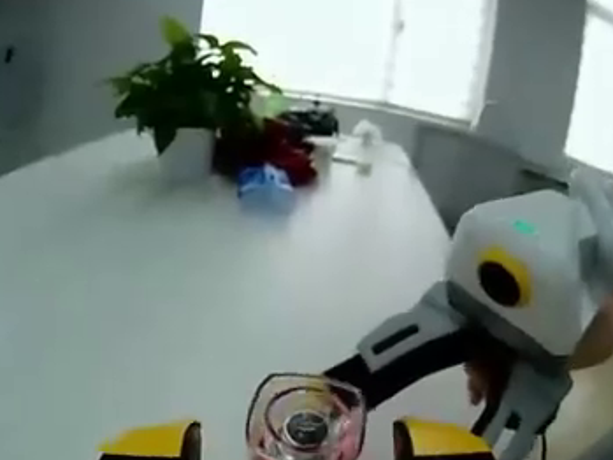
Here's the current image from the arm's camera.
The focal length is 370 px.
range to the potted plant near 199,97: 73.3 centimeters.
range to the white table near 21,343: 30.0 centimeters.
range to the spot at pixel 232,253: 54.4 centimeters.
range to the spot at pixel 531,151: 192.8 centimeters.
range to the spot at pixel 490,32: 172.6 centimeters.
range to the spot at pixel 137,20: 191.7 centimeters.
